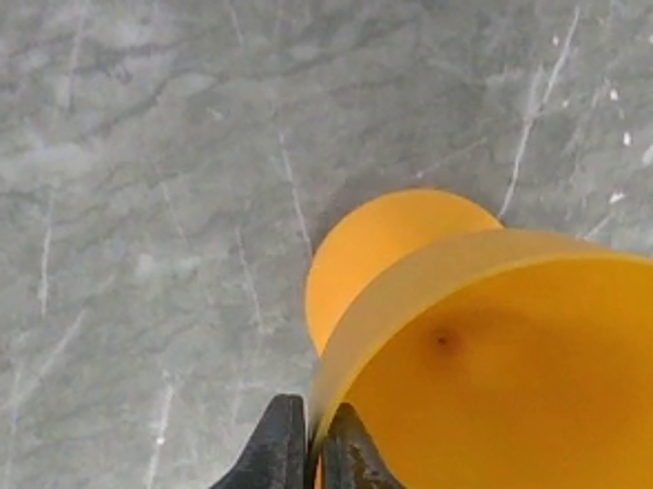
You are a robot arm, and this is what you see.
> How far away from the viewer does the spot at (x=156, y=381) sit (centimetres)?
about 30.7 centimetres
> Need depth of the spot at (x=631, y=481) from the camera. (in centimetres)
about 17.6 centimetres
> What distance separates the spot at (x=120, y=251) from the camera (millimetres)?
about 302 millimetres
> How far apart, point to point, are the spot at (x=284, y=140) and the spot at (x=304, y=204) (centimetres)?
about 2.3 centimetres
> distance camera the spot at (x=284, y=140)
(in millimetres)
about 300 millimetres
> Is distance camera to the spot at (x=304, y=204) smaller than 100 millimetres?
no
